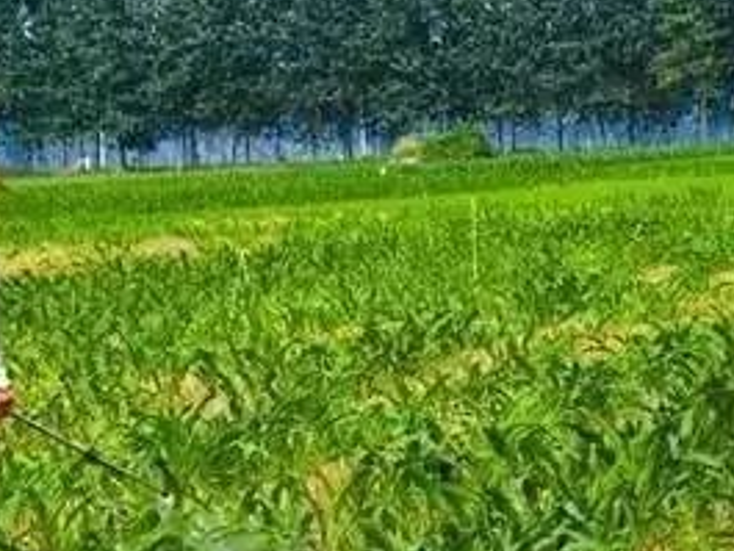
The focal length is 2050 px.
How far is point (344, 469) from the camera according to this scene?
818cm

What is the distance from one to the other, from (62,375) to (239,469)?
10.3 feet

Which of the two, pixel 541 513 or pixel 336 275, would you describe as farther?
pixel 336 275

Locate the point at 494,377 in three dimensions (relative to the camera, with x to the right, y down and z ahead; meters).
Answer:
(0.63, 0.51, 10.35)

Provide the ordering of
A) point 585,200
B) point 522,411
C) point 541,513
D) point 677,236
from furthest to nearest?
1. point 585,200
2. point 677,236
3. point 522,411
4. point 541,513

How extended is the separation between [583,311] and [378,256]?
20.6ft

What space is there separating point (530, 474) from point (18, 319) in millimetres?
8810

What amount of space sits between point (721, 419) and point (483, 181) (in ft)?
143

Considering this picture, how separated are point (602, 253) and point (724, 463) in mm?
12892

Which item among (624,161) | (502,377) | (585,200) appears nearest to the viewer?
(502,377)

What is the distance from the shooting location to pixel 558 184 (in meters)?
46.9

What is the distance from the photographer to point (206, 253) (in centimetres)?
2369

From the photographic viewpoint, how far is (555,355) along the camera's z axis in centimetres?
1067

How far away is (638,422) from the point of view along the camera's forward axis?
7.70 m

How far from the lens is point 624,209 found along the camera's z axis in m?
30.1

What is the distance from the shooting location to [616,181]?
154 feet

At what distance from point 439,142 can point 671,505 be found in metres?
73.1

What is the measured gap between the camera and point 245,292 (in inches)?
663

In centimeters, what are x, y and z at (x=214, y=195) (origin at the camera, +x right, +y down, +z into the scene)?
(-352, -186, 4760)

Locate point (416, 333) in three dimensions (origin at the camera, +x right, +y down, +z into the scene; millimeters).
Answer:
(291, 343, 12262)

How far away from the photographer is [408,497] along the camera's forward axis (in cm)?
697

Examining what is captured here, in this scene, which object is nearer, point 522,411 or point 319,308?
point 522,411

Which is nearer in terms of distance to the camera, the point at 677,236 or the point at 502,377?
the point at 502,377
